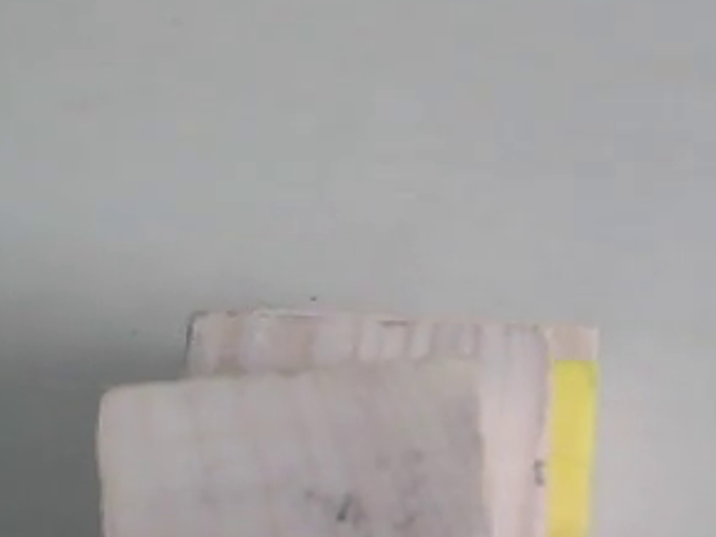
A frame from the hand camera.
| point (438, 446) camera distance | 0.119 m |
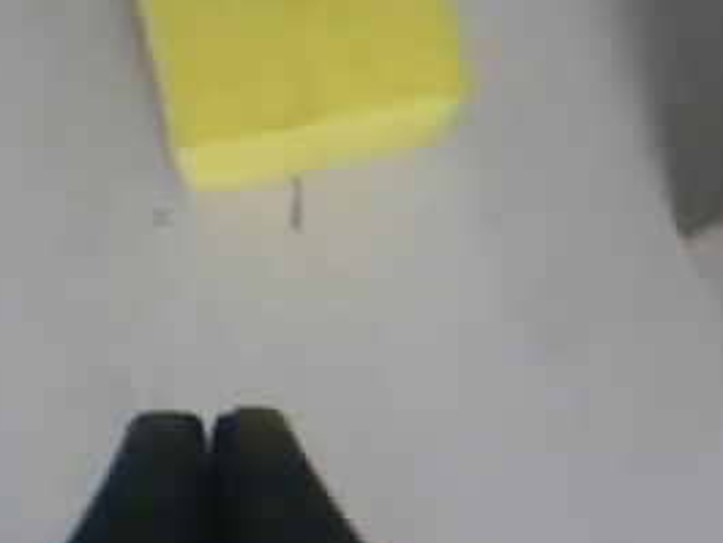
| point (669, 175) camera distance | 0.328 m |
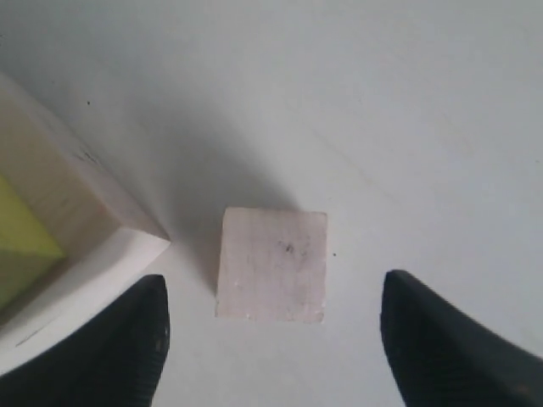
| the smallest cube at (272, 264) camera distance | 0.148 m |
